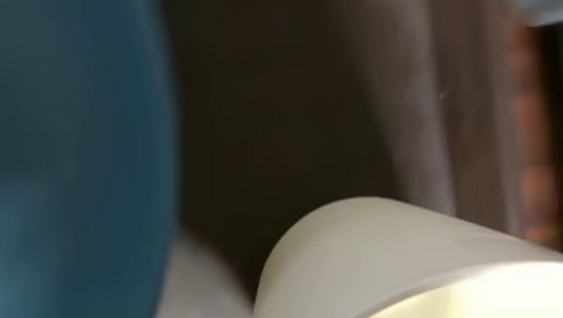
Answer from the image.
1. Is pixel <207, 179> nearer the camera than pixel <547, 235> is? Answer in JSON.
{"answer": true}
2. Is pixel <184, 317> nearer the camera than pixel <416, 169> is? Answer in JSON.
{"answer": true}
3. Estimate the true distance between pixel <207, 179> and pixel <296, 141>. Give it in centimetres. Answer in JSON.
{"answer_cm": 3}
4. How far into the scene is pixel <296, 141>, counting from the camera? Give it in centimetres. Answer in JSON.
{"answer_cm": 16}
